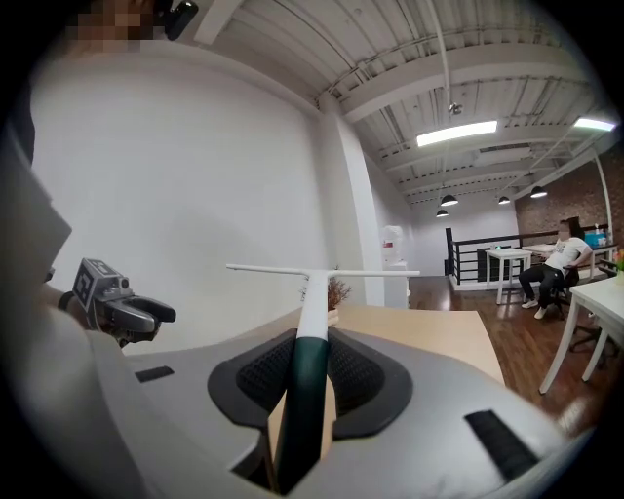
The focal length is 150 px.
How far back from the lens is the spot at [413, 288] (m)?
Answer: 3.085 m
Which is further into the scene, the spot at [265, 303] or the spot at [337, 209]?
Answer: The spot at [337, 209]
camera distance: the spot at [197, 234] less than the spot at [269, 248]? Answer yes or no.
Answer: Yes
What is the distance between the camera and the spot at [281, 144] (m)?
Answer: 0.955 m
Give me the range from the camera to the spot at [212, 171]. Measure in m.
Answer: 0.615 m
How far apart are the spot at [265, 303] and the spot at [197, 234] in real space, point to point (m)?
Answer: 0.520 m
